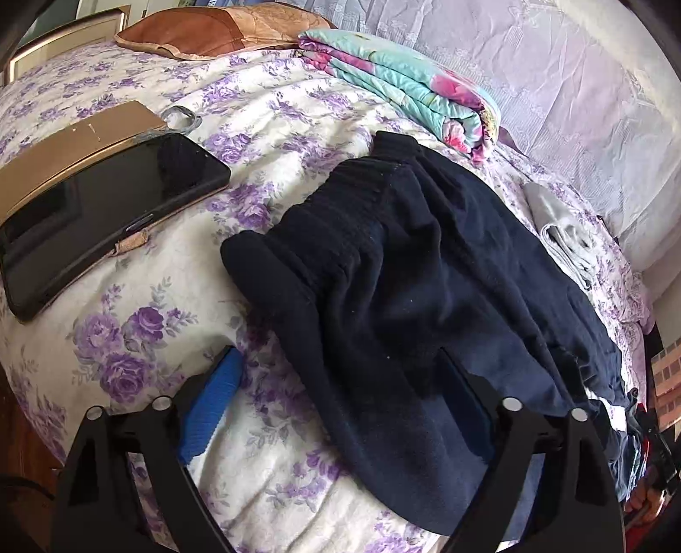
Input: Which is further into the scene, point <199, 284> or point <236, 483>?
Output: point <199, 284>
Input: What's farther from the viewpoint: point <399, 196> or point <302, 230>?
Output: point <399, 196>
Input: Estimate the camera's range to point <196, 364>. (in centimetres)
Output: 8.8 centimeters
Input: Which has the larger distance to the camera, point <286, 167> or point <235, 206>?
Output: point <286, 167>
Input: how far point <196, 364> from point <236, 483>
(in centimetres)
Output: 4.9 centimeters
